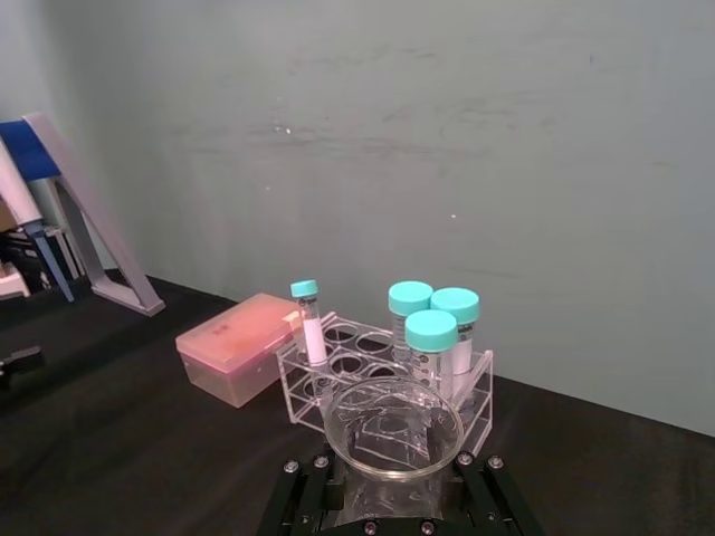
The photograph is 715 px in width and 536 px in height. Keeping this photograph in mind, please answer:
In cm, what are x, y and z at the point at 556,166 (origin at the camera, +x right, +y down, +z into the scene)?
(26.5, -13.6, 58.1)

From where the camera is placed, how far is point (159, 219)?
1.199m

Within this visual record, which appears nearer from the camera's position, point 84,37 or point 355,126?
point 355,126

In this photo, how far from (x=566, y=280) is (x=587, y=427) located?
13.01 inches

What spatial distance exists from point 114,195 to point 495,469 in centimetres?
141.0

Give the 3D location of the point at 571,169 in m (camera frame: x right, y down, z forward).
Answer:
(0.281, -0.131, 0.573)

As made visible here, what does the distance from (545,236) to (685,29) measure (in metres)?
0.275

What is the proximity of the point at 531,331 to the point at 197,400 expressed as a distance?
0.513 metres

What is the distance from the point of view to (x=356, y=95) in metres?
0.705

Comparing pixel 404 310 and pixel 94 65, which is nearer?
pixel 404 310

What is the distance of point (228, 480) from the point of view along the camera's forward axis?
34.0 centimetres

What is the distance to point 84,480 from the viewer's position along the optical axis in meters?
0.352

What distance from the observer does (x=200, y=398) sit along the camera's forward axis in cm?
43.3

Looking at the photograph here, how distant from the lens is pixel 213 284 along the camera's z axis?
1.173 meters

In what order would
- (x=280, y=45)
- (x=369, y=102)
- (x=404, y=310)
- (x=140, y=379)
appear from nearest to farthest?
(x=404, y=310), (x=140, y=379), (x=369, y=102), (x=280, y=45)

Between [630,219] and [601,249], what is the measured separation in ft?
0.175

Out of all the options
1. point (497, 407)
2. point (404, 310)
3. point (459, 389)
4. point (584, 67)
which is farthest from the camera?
point (584, 67)

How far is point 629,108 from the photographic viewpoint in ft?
1.680

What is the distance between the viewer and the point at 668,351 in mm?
596

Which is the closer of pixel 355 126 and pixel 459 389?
pixel 459 389

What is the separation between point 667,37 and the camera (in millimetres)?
469

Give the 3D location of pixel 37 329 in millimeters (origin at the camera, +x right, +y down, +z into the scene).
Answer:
(-438, 84, 597)

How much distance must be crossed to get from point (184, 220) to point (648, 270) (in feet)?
3.296
